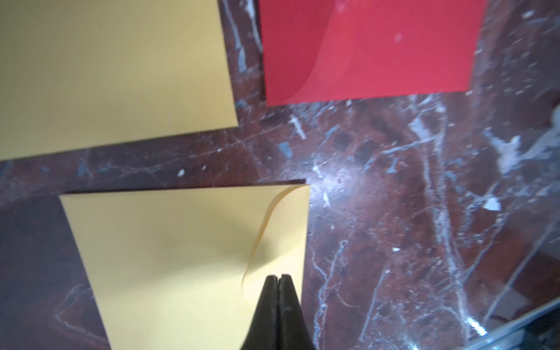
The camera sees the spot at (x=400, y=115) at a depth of 10.4 centimetres.
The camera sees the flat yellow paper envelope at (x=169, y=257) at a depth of 10.1 centimetres.
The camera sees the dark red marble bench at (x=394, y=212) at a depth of 12.3 centimetres.
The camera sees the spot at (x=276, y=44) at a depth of 8.0 centimetres.
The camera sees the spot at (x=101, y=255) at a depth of 9.4 centimetres.
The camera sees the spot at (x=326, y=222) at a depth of 11.5 centimetres.
